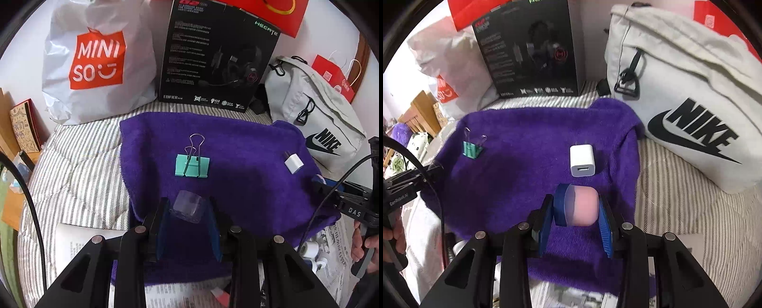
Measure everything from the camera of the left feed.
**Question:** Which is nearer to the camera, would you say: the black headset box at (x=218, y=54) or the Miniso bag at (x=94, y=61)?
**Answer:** the Miniso bag

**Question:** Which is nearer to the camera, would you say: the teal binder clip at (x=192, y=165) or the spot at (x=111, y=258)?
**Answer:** the spot at (x=111, y=258)

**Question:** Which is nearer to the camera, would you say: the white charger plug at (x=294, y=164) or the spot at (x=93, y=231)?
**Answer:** the spot at (x=93, y=231)

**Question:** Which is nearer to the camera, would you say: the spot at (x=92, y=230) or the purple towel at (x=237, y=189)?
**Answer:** the spot at (x=92, y=230)

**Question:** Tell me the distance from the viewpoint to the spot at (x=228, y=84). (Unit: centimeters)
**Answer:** 26cm

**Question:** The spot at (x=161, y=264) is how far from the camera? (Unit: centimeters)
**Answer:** 12cm

